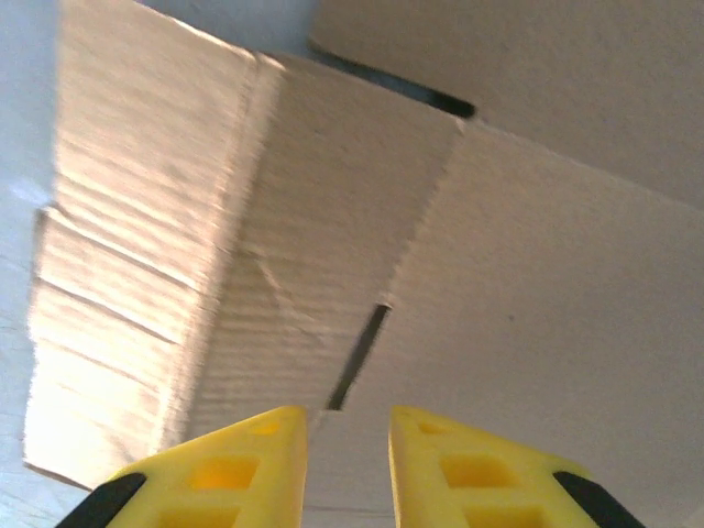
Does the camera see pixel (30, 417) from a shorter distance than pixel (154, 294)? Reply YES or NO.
NO
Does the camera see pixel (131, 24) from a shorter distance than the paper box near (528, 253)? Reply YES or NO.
YES
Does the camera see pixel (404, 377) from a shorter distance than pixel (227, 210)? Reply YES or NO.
NO
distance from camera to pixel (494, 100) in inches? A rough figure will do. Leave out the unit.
4
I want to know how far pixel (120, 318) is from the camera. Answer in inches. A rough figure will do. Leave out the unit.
4
